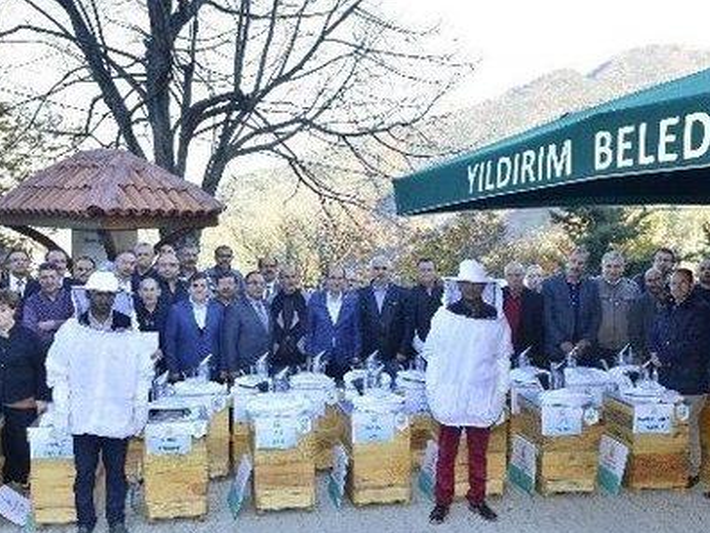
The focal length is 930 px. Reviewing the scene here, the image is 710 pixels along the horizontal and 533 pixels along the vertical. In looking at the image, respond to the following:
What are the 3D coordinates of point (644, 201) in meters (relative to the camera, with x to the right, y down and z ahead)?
(2.30, -0.52, 7.49)

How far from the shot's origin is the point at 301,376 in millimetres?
7888

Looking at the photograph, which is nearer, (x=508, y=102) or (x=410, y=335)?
(x=410, y=335)

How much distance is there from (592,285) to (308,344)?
9.27ft

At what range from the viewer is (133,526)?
6583 mm

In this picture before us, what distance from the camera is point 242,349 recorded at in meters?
8.42

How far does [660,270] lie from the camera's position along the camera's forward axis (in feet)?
29.9

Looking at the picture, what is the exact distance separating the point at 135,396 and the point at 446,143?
1535 centimetres

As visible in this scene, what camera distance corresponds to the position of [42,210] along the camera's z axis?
10384 millimetres

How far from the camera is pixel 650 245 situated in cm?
2226

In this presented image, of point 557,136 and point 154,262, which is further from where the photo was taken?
point 154,262

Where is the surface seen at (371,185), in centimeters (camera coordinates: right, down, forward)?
(34, -171, 1973)

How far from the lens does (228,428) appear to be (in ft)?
25.9

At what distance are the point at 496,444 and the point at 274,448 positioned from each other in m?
1.78

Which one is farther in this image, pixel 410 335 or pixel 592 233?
pixel 592 233

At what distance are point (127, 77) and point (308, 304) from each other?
9122 mm

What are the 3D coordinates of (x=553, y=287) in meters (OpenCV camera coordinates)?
(1.92, 0.20, 9.07)

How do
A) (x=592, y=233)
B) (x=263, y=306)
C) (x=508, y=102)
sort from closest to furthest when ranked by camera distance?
1. (x=263, y=306)
2. (x=592, y=233)
3. (x=508, y=102)

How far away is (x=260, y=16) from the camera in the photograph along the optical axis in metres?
16.9

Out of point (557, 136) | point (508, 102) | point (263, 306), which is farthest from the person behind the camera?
point (508, 102)

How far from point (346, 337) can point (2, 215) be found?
438 centimetres

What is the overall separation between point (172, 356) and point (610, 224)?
15474mm

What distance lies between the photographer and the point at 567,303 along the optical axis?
9.02 m
